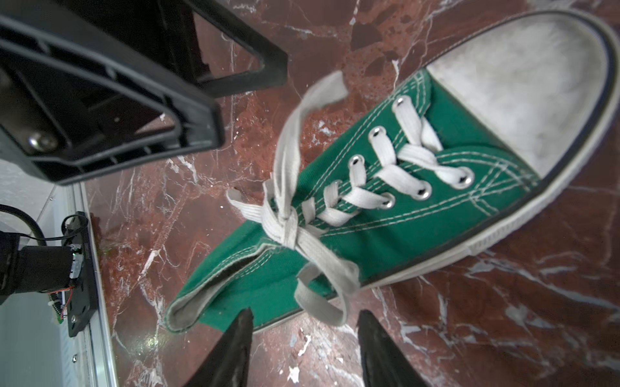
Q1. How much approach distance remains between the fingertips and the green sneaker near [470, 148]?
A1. The green sneaker near [470, 148] lies ahead of the gripper tips, along the gripper axis, by 1.2 in.

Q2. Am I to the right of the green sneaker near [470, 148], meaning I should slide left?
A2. no

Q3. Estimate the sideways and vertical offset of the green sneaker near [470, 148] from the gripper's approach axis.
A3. The sideways and vertical offset from the gripper's axis to the green sneaker near [470, 148] is 2.9 in to the right and 2.4 in up.

